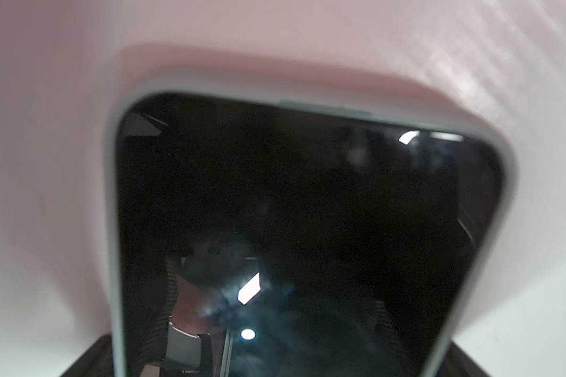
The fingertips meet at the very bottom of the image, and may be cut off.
Seen from the hand camera, aiming at the phone at (278,350) calls for a shift up.
From the viewpoint of this photo, the phone at (278,350) is 3.2 in away.
